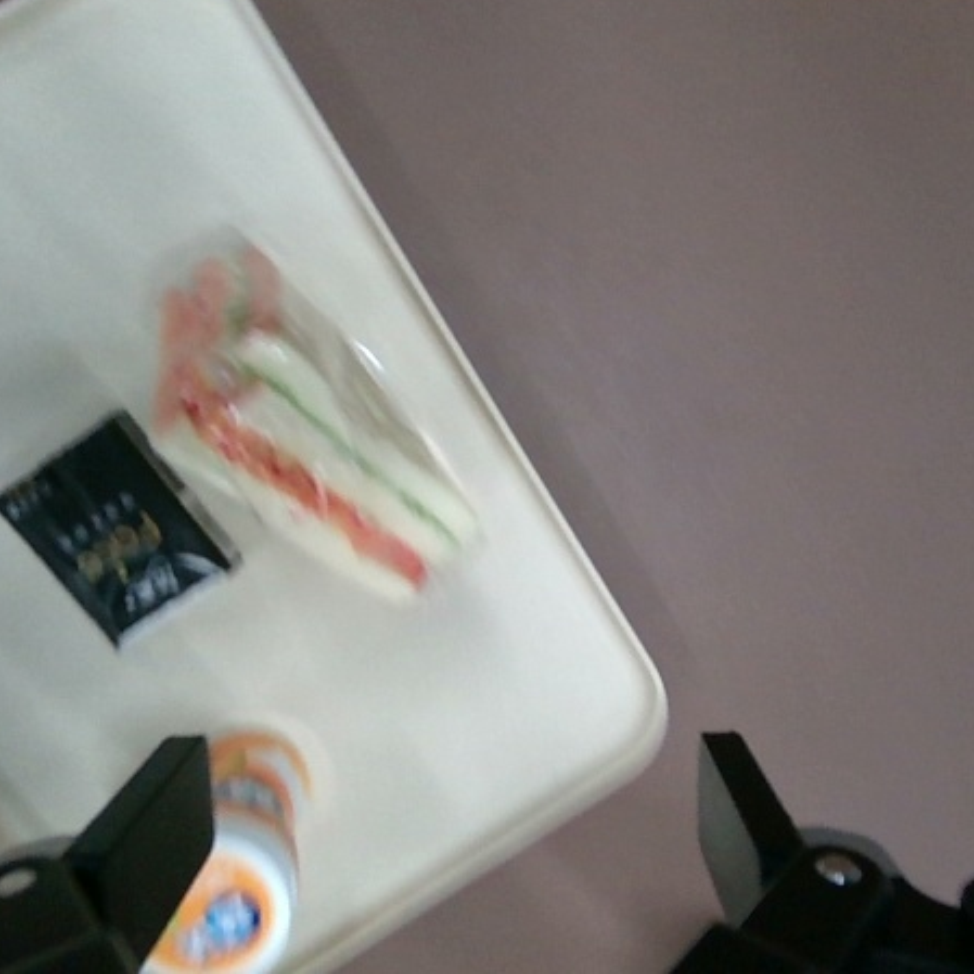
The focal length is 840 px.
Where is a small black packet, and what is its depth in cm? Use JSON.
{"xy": [118, 530], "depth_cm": 30.4}
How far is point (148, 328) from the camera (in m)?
0.323
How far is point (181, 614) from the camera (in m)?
0.337
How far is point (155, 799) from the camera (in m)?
0.117
